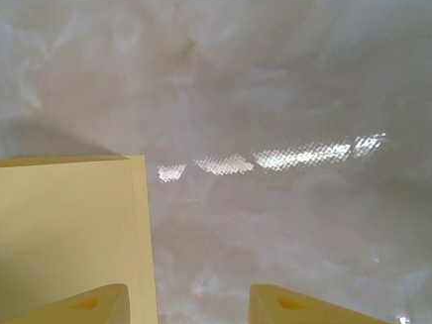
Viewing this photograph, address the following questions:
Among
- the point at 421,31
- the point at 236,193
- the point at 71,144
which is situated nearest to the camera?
the point at 421,31

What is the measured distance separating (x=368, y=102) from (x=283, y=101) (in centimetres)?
2.6

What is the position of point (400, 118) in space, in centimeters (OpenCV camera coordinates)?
(5.4, -1.3, 11.8)

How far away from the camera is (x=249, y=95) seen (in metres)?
0.14

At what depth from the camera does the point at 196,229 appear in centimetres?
15.2

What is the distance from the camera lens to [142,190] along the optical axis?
0.16 meters

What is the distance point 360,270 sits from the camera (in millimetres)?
128

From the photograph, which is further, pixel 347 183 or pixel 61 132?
pixel 61 132

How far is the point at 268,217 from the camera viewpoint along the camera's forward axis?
5.46 inches

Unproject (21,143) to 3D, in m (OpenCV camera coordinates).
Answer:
(-0.097, -0.009, 0.187)

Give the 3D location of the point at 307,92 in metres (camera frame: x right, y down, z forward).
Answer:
(0.030, -0.023, 0.128)

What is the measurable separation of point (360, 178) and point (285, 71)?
4.2cm

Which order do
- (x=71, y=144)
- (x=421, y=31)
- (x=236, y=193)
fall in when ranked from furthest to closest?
(x=71, y=144)
(x=236, y=193)
(x=421, y=31)

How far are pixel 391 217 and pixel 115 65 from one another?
0.12m

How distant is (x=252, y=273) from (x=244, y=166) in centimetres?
4.0

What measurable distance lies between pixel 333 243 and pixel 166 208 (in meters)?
0.06

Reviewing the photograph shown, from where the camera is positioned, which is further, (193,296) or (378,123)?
(193,296)

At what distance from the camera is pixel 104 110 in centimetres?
16.3

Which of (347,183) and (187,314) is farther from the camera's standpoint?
(187,314)

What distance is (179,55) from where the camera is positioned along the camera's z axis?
146 millimetres

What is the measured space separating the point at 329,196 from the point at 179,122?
0.06 meters

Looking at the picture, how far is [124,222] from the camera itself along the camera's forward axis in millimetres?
162

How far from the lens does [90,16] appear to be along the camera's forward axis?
0.16m
